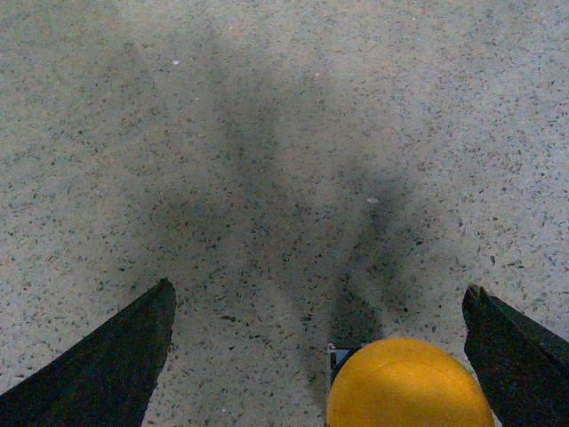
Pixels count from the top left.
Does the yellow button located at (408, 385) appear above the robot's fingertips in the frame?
no
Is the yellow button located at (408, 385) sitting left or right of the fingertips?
right
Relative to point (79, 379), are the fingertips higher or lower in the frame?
higher
